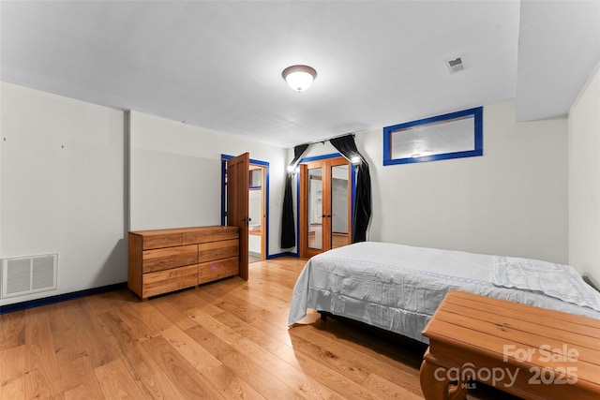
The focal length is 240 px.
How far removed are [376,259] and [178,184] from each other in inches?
129

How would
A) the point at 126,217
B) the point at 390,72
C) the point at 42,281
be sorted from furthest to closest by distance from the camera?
1. the point at 126,217
2. the point at 42,281
3. the point at 390,72

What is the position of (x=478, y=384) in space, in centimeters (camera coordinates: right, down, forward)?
(124, 129, 170)

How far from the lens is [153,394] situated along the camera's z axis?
1.54 meters

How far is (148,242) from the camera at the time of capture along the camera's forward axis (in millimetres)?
3061

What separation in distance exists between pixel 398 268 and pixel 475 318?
909 mm

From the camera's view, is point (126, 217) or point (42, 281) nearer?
point (42, 281)

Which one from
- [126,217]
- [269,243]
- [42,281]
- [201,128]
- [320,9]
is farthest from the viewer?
[269,243]

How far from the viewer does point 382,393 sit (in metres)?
1.55

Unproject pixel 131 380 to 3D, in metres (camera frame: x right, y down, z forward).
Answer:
(-1.14, 1.23, 1.66)

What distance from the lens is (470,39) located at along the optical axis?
195 centimetres

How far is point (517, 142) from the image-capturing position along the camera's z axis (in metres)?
2.99

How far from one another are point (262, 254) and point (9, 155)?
12.7 feet

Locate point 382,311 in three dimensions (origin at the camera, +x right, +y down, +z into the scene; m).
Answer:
(0.69, 0.94, 2.05)

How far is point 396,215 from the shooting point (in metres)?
4.00

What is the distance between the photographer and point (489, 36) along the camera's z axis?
1.89 meters

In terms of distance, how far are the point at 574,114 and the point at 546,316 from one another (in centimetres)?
234

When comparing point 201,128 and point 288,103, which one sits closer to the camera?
point 288,103

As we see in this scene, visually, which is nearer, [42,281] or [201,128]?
[42,281]

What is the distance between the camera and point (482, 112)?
3236mm

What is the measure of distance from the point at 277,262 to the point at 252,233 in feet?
4.76

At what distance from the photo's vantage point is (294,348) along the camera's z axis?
2.05 metres

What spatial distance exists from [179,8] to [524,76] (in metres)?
2.57
